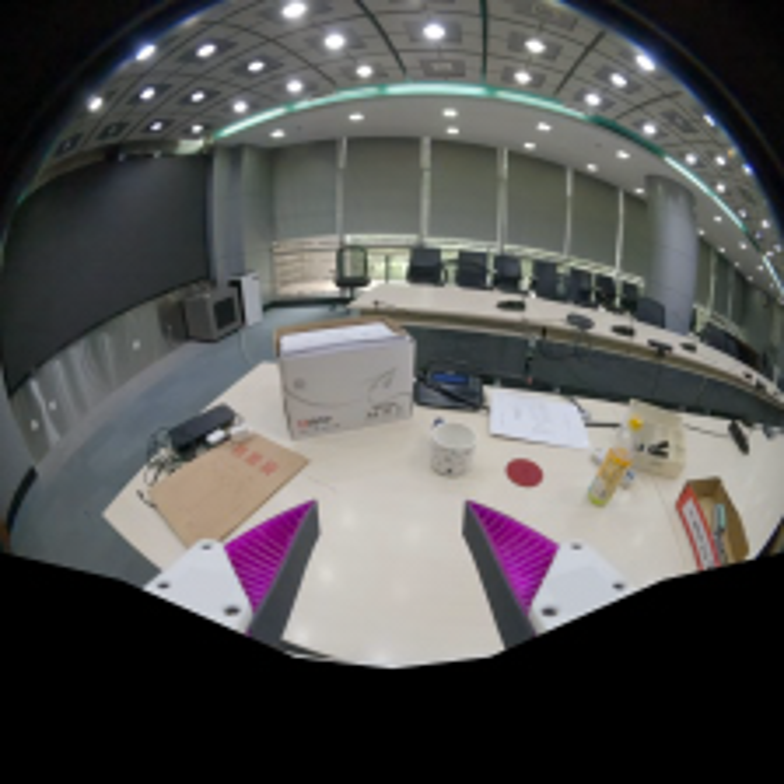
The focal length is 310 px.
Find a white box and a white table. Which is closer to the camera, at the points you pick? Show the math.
White box: pixel (344, 372), depth: about 68.0 cm
White table: pixel (386, 526), depth: about 51.2 cm
Comparison: 51.2 < 68.0
Closer to the camera: white table
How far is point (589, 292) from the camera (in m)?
4.619
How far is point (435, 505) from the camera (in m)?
0.556
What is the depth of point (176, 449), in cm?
63.2
